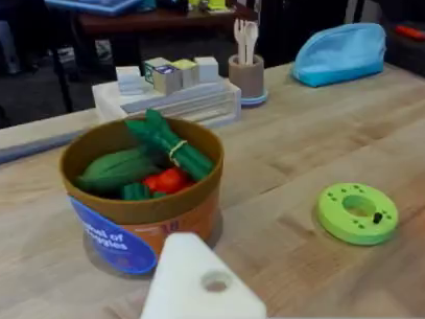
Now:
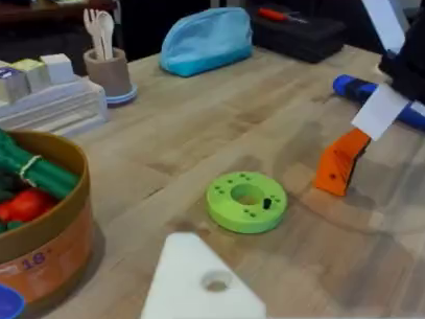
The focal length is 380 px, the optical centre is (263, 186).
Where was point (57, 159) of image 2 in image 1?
[199, 146]
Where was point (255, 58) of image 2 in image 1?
[385, 74]
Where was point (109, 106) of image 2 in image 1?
[242, 106]
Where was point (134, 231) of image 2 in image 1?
[248, 220]
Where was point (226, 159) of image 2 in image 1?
[341, 169]
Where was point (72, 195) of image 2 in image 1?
[207, 178]
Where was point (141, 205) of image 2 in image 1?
[257, 199]
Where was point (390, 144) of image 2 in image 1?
out of view
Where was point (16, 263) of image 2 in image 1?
[157, 225]
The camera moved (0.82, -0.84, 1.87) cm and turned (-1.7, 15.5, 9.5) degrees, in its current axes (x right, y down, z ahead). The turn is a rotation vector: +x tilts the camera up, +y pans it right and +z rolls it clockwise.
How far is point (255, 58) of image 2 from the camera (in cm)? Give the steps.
Match in image 1: (385, 74)
Lens distortion: small
Corrected for the turn = (385, 74) rotated by (1.7, -15.5, -9.5) degrees = (259, 57)
Parallax in x = 259 - 255 = 4 px, too small to triangulate
Depth ≈ 81.7 cm
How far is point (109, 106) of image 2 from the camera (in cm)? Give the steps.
Match in image 1: (242, 106)
Lens distortion: small
Corrected for the turn = (242, 106) rotated by (1.7, -15.5, -9.5) degrees = (119, 103)
Parallax in x = 119 - 109 = 10 px
Pixels from centre = 119 - 263 = -144 px
Depth = (focal length × move right - pixels from centre × move ahead) / parallax = (380 × 0.82 - (-144) × 1.87) / 10 = (311.6 - (-269.28)) / 10 = 580.88 / 10 = 58.1 cm
